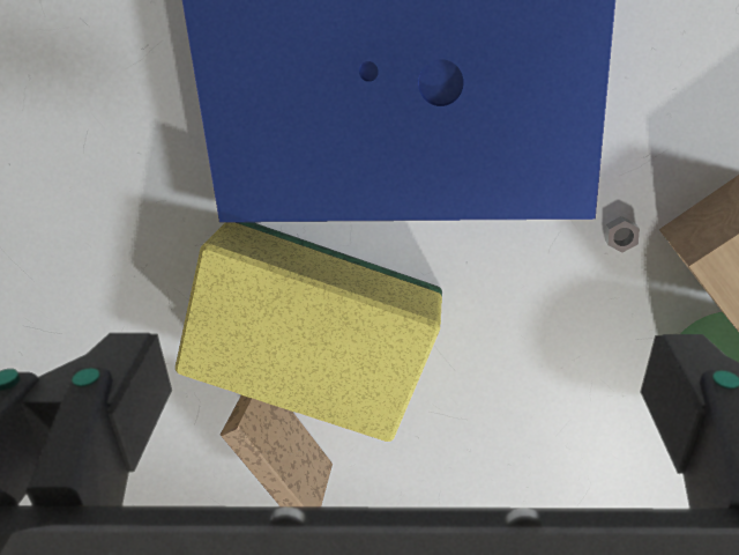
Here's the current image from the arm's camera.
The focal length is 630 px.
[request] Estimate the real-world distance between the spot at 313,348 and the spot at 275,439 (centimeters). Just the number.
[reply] 6
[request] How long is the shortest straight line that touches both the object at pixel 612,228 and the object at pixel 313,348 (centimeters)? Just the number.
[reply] 8
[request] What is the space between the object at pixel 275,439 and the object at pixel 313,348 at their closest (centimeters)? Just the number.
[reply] 1
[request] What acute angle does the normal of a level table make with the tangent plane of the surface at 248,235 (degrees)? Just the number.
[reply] 1
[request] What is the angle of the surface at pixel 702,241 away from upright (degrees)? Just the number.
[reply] 0
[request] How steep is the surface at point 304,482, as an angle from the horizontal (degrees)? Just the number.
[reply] 90
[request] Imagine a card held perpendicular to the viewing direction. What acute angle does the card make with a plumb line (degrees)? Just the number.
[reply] 64
